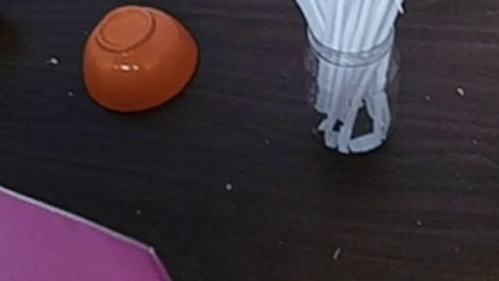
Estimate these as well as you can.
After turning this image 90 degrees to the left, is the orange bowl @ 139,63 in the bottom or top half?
Bottom

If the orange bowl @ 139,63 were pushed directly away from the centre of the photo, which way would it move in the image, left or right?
Left

